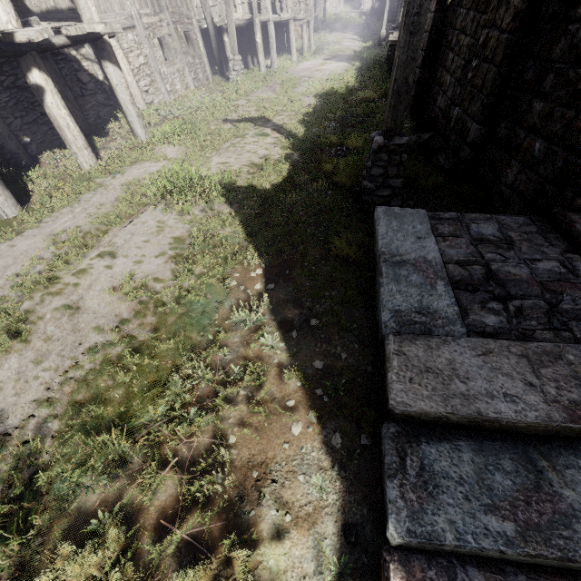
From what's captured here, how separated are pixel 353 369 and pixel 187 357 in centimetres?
193

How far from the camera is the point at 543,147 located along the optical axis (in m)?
4.20

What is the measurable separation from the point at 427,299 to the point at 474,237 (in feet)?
5.11

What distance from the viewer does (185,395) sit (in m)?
2.99

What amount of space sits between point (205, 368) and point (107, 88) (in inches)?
457

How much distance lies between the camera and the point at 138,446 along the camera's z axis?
2646 mm

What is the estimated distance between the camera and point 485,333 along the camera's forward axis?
270 centimetres

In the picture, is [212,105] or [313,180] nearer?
[313,180]

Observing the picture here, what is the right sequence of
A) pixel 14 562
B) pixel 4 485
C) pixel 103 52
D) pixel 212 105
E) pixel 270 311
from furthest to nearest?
pixel 212 105 > pixel 103 52 > pixel 270 311 > pixel 4 485 > pixel 14 562

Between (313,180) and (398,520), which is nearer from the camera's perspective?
(398,520)

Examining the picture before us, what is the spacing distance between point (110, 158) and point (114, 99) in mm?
4709

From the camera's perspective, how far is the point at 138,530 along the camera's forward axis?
7.61 ft

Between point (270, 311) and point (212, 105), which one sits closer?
point (270, 311)

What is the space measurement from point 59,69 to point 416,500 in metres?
12.8

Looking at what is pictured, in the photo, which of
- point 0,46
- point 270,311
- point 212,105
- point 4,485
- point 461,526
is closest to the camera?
point 461,526

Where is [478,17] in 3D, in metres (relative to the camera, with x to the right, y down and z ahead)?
(4.10, -5.94, 6.33)

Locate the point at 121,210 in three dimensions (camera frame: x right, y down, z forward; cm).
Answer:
(-323, -153, 555)

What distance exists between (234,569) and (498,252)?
4142 millimetres

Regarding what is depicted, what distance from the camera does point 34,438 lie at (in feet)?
8.61

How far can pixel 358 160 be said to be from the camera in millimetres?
6438

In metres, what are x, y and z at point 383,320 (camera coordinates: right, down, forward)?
(0.90, 0.29, 2.80)

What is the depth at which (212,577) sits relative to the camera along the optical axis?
2.12 meters

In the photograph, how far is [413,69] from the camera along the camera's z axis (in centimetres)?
420
